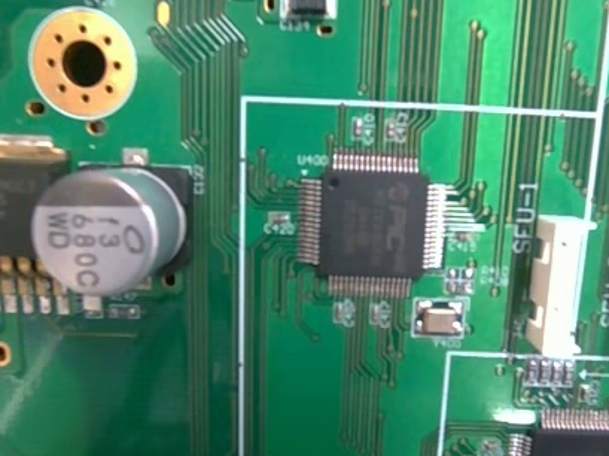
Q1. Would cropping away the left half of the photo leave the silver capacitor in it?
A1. No.

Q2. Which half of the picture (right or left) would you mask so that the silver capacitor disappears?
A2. Left.

